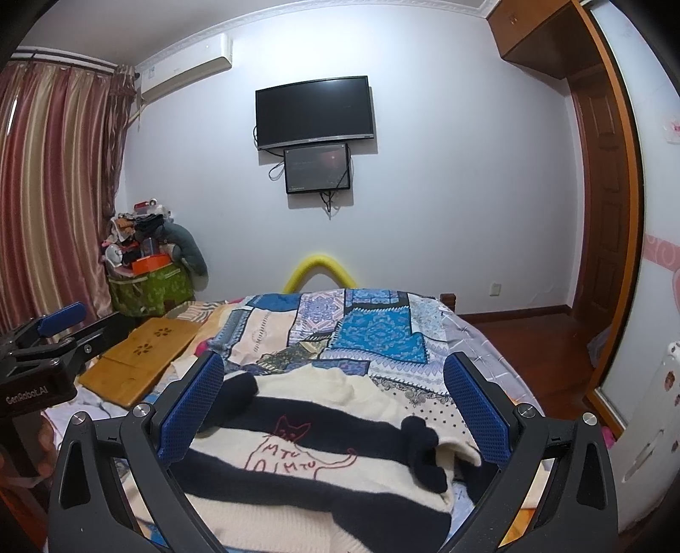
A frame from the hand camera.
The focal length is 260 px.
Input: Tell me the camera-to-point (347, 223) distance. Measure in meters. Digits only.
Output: 1.6
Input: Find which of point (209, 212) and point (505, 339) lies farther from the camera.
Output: point (209, 212)
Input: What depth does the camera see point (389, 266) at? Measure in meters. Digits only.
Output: 1.7
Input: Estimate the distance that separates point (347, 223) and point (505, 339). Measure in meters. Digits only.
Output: 1.3
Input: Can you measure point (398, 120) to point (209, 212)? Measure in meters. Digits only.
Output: 1.4
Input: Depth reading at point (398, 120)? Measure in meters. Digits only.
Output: 1.4
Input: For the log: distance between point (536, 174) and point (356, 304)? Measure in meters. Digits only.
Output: 1.7
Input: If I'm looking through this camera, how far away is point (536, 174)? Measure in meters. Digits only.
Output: 1.4
